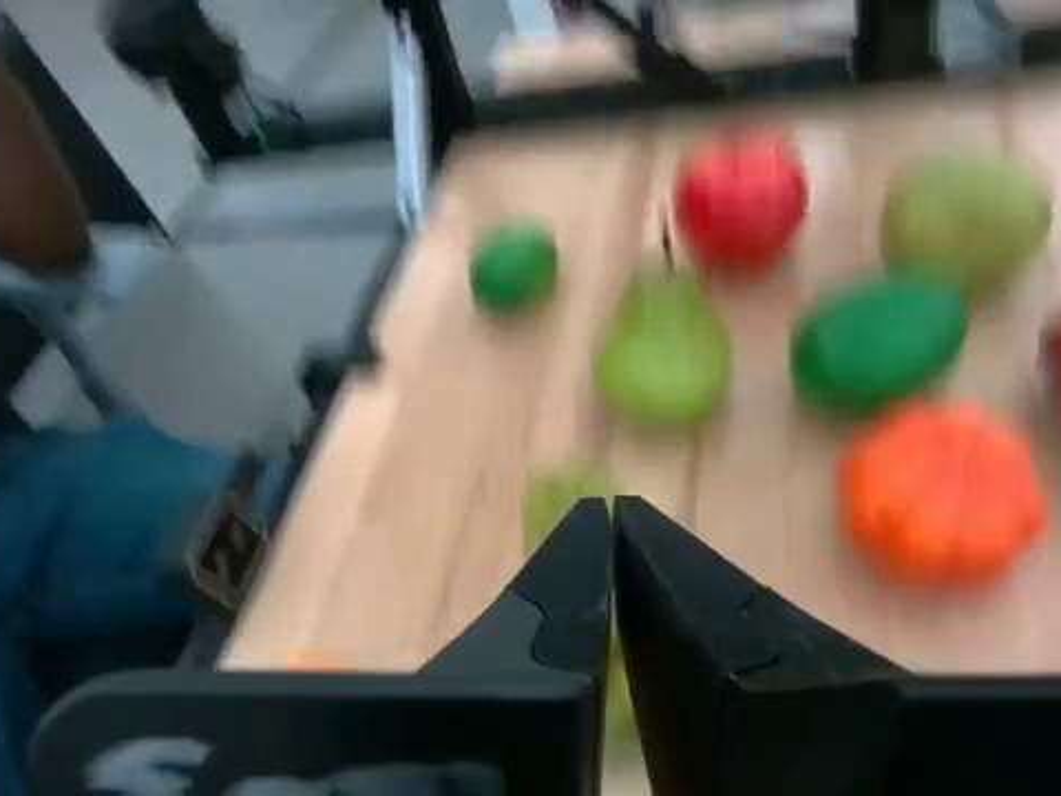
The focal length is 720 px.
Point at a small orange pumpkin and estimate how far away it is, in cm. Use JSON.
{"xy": [940, 485], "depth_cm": 26.8}
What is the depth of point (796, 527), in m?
0.331
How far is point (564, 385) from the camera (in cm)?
42.2
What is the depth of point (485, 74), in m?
0.664
